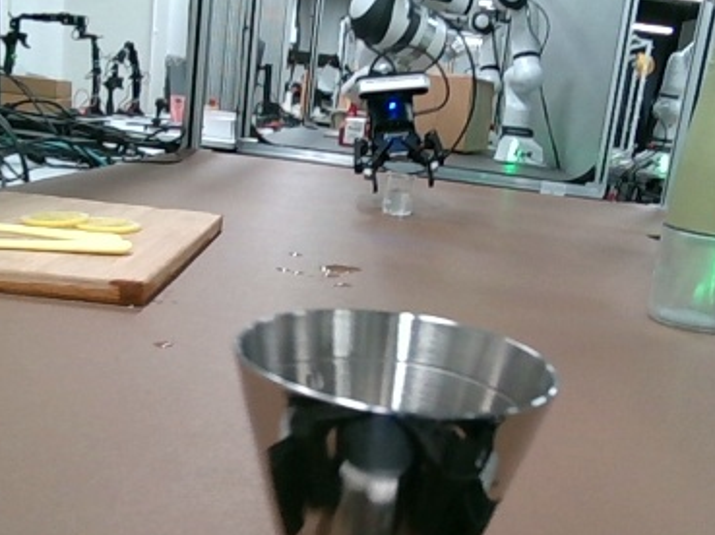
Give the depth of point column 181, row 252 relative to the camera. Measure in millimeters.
Roughly 624 mm.
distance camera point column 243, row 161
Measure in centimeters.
Point column 243, row 161 sits about 171.4 cm away.
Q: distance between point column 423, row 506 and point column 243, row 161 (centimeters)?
About 162.4 cm.
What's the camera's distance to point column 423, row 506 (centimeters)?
Roughly 13.8 cm from the viewpoint.
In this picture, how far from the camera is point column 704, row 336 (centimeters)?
Around 61.7 cm.
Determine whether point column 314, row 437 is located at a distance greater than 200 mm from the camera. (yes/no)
No
